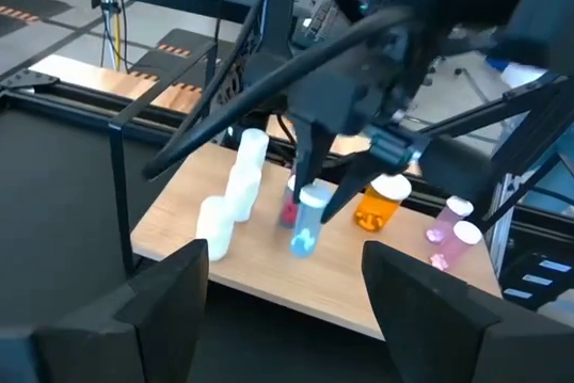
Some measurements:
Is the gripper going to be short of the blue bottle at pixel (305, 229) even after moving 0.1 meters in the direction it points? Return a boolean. True
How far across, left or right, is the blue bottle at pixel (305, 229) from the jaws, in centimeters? 3.2 centimeters right.
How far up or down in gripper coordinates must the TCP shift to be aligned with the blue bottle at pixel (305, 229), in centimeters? 7.4 centimeters down.
